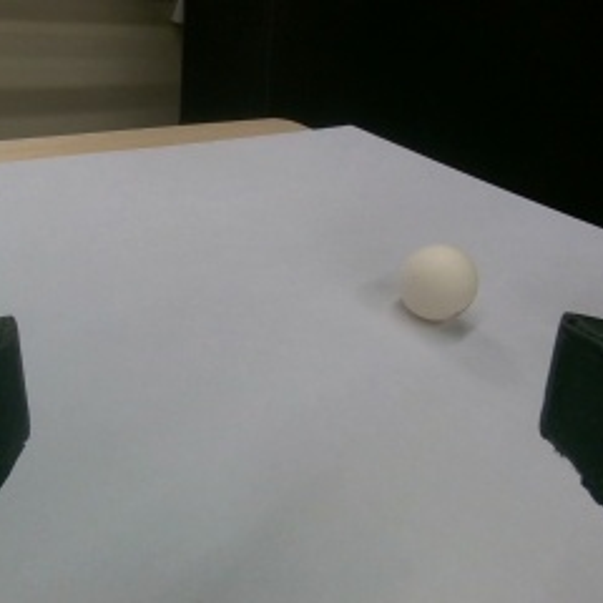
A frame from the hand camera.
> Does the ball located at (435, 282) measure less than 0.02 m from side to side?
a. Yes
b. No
b
